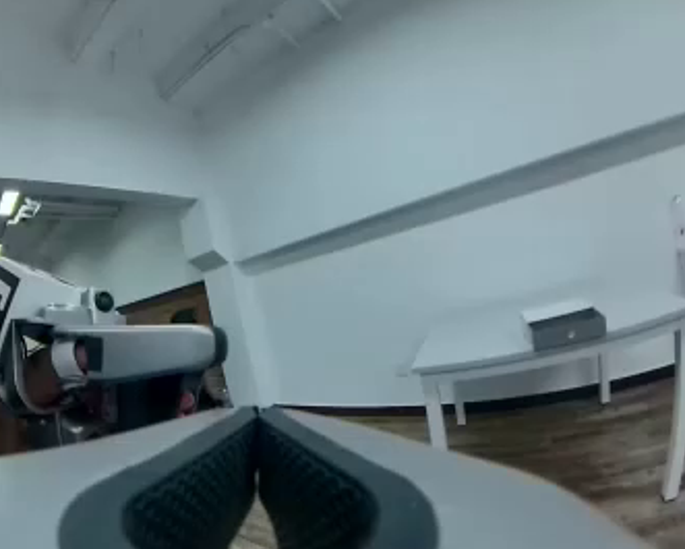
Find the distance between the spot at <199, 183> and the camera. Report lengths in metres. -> 2.53m.
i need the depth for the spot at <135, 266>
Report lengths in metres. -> 3.42m.
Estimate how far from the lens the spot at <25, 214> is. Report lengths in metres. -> 2.50m.
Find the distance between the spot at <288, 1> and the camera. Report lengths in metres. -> 1.70m.
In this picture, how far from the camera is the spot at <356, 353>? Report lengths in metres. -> 2.41m.
